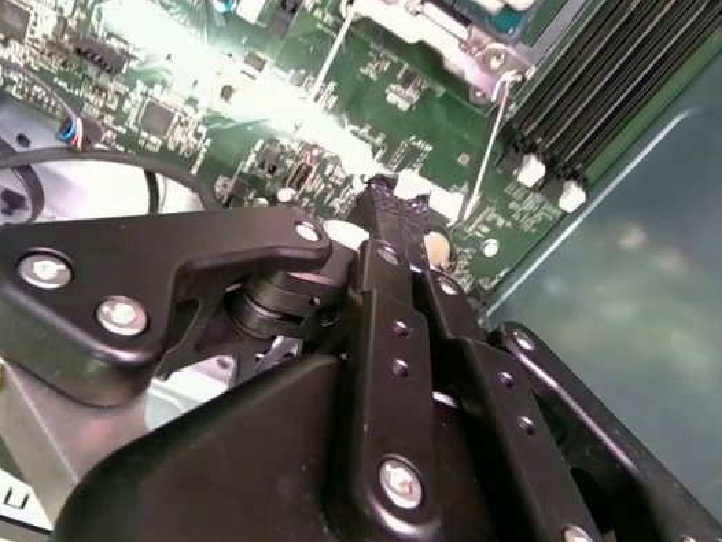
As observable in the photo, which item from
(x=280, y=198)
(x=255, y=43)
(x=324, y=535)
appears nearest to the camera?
(x=324, y=535)

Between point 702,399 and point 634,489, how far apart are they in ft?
0.690

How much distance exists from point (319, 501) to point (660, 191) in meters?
0.180

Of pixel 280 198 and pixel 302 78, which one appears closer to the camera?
pixel 302 78

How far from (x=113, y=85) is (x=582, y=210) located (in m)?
0.191

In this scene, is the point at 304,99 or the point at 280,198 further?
the point at 280,198

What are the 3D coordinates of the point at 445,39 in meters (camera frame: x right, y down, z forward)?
(0.029, -0.079, 0.185)

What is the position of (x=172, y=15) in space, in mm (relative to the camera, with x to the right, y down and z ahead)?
(-66, -90, 186)

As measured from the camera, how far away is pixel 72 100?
0.203m

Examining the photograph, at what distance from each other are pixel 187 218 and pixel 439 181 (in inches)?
5.70

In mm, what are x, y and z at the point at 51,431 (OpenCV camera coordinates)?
(-37, 19, 63)

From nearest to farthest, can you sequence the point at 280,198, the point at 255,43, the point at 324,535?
1. the point at 324,535
2. the point at 255,43
3. the point at 280,198

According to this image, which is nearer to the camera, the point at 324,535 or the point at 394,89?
the point at 324,535

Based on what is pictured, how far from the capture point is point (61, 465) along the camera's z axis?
6.2 cm

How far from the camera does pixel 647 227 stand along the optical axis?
0.649 feet

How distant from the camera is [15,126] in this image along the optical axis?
221 millimetres

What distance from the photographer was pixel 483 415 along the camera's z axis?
3.44 inches

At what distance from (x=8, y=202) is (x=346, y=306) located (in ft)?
0.708

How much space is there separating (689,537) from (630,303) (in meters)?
0.159

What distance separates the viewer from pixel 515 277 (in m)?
0.245

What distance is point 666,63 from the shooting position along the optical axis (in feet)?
0.639

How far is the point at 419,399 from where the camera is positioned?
0.079m

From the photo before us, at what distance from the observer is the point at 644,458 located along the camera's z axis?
0.100 metres
